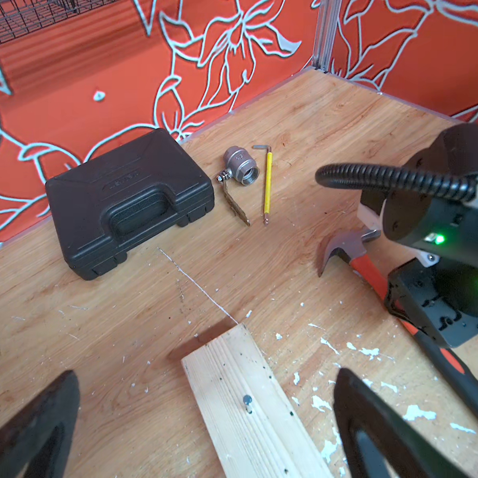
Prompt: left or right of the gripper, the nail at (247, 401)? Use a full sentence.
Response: To center on the nail at (247, 401), the arm must translate right.

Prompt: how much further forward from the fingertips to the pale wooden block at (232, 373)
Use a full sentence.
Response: Depth-wise, along the approach, the pale wooden block at (232, 373) lies in front of the fingers by 12.0 centimeters.

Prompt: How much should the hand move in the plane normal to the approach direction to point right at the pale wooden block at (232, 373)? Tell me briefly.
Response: Shift 2.7 centimeters right and 15.6 centimeters down.

